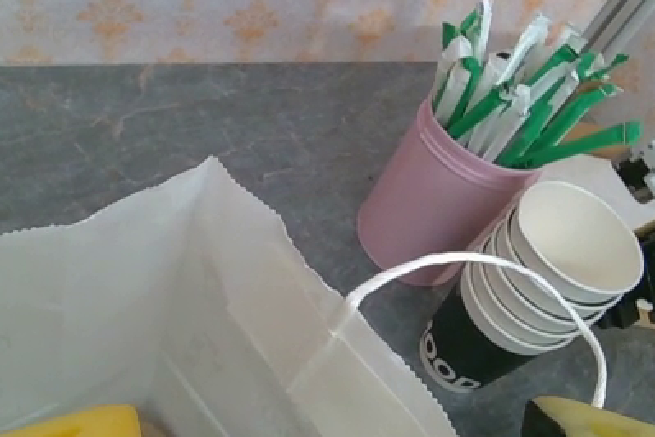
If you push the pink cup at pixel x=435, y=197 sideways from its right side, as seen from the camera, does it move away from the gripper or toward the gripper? Toward the gripper.
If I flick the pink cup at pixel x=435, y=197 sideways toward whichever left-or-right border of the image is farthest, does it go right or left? Left.
